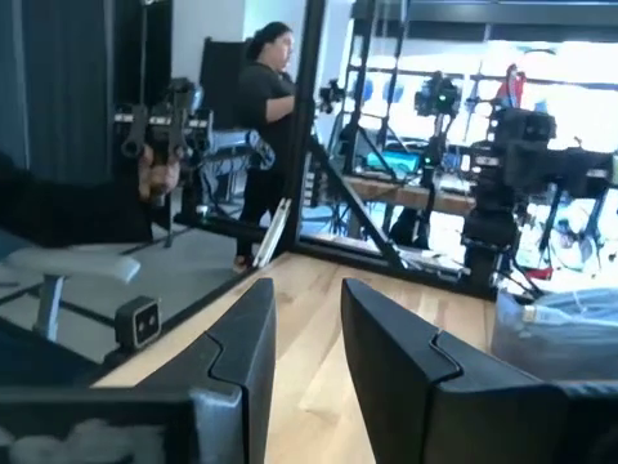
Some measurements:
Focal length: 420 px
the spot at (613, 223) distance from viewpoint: 4.05 meters
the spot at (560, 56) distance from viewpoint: 4.18 meters
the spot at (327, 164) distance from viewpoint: 0.81 meters
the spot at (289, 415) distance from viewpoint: 0.40 meters
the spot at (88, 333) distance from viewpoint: 2.01 meters
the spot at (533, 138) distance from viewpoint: 0.58 meters
